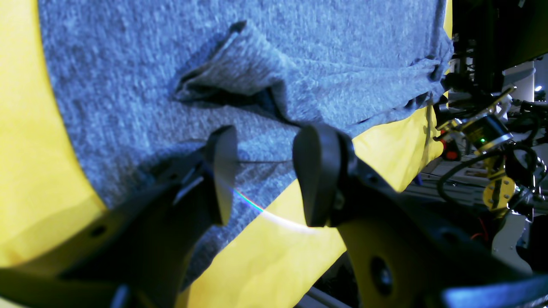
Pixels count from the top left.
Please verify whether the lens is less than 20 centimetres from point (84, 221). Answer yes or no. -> yes
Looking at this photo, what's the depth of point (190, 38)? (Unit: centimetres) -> Depth: 12.2 centimetres.
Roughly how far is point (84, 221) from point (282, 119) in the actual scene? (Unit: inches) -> Straight line: 5.0 inches.
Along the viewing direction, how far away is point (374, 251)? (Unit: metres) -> It's 0.074 metres away.
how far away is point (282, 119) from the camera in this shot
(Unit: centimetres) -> Point (282, 119) sits about 17.4 centimetres away.
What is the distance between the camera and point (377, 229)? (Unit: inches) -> About 2.9 inches.
